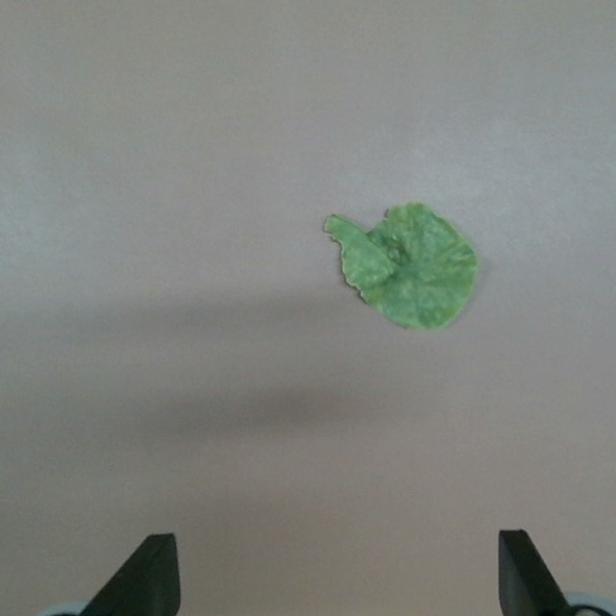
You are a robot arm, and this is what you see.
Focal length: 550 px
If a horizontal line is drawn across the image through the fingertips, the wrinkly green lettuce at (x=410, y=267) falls above it.
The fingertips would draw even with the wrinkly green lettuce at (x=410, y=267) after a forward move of 342 mm.
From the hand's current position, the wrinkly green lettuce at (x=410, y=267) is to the right.
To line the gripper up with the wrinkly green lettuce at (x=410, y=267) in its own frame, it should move 46 mm to the right and 87 mm up.
